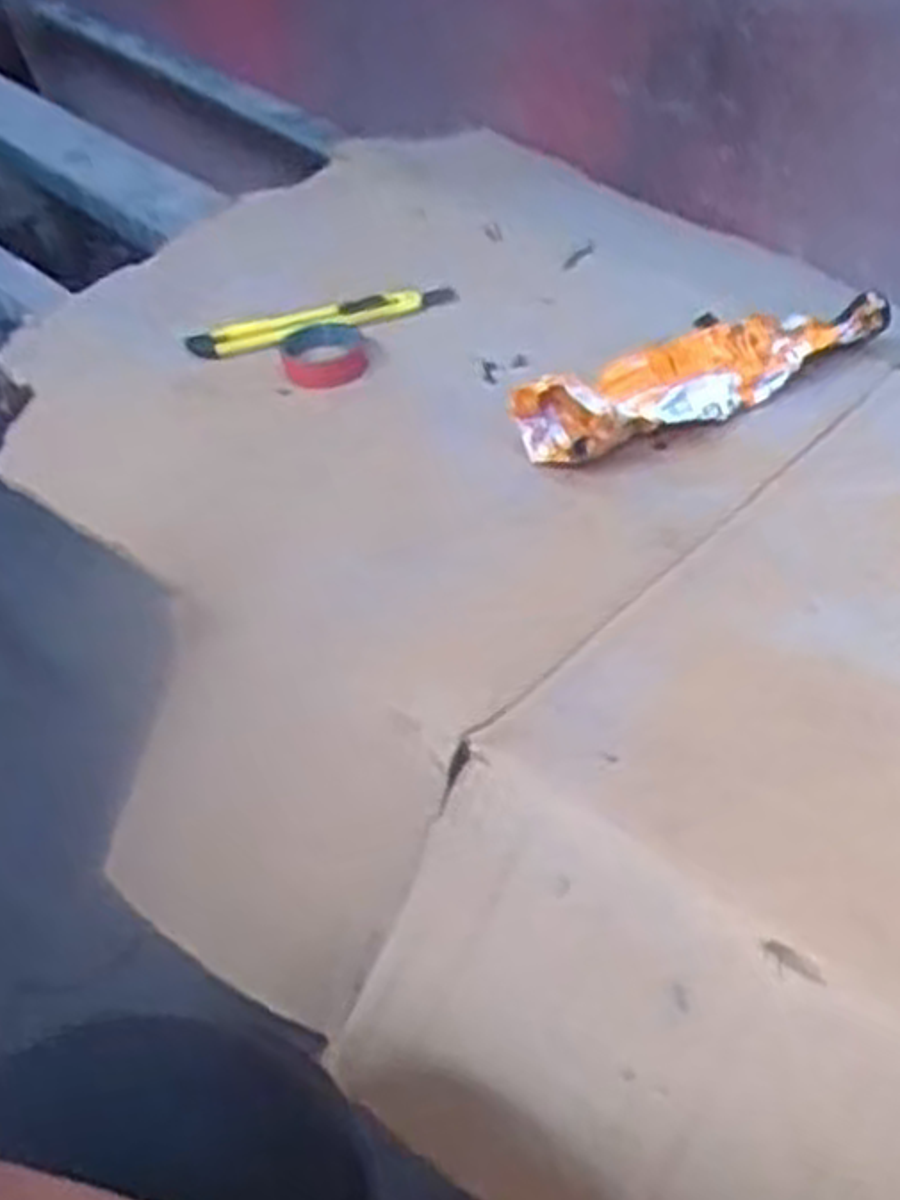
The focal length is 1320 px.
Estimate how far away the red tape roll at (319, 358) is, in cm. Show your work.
Edges: (279, 358), (370, 358)
Actual size: about 4.7 cm
Size in the image = 370 - 279 = 91 px
Depth = focal length * actual size / size in the image = 1320 * 4.7 / 91 = 68.2 cm
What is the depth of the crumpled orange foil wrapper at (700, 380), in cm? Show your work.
Edges: (520, 440), (891, 308)
Actual size: about 19.2 cm
Size in the image = sqrt((891 - 520)^2 + (440 - 308)^2) = 394 px
Depth = focal length * actual size / size in the image = 1320 * 19.2 / 394 = 64.3 cm
